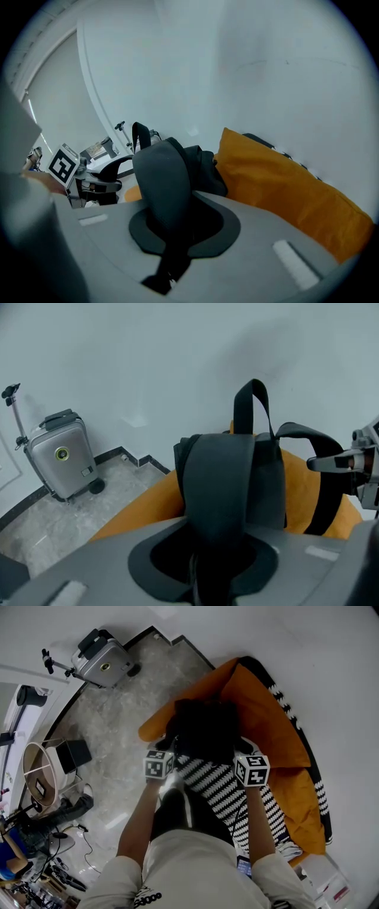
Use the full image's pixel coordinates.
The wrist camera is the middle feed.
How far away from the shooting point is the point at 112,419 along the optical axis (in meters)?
0.859

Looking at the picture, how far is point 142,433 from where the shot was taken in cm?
95.0

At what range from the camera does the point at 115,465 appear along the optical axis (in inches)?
40.15

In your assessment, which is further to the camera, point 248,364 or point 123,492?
point 123,492

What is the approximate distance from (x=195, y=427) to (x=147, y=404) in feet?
1.488

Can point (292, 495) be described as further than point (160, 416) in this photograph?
No

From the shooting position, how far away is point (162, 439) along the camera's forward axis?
0.889 metres

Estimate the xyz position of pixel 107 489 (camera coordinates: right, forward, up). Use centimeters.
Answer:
(-67.2, 81.7, -27.1)

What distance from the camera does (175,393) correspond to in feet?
2.194

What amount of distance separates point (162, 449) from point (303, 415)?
939mm

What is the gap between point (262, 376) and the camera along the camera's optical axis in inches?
15.37

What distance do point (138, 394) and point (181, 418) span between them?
460 millimetres

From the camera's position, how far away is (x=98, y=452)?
0.891 m

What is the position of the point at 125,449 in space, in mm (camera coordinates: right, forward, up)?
(-645, 1088, 59)

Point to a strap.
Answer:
[223,489]

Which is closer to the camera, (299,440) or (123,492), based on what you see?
(299,440)

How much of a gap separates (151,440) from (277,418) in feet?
3.030

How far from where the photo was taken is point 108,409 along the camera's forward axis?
0.787 meters
